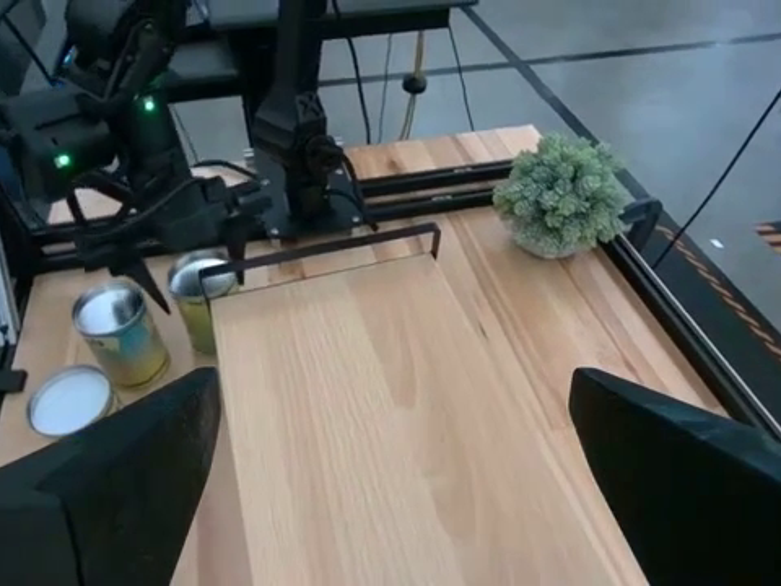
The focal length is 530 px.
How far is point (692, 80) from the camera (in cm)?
282.6
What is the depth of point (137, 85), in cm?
40.2
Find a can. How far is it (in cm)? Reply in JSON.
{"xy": [114, 323], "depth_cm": 49.1}
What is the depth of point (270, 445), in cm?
34.9
